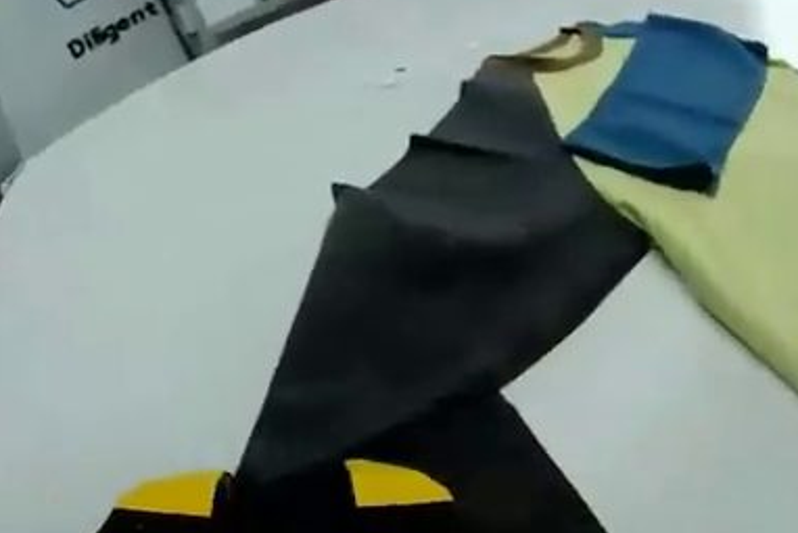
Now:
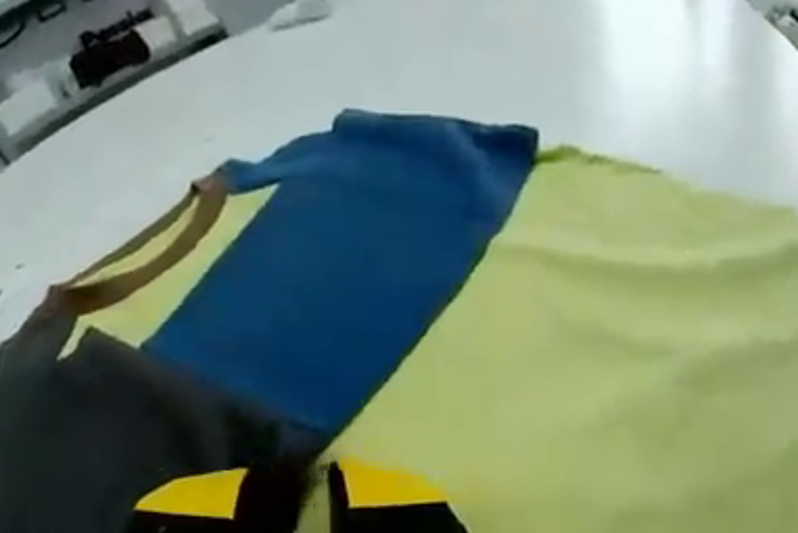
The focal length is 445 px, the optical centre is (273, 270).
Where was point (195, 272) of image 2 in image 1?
[614, 65]
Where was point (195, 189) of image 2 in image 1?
[566, 32]
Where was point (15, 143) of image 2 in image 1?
[213, 34]
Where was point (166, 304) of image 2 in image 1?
[607, 74]
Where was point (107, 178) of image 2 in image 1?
[448, 23]
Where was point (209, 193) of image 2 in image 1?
[584, 34]
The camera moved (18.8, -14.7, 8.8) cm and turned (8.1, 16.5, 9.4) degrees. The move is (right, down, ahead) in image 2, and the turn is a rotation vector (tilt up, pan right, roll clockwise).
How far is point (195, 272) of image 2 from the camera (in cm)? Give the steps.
In image 1: (614, 65)
Lens distortion: too large to triangulate
Depth by eye ≈ 22.0 cm
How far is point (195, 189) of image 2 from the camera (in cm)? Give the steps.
In image 1: (566, 32)
Lens distortion: too large to triangulate
Depth by eye ≈ 29.9 cm
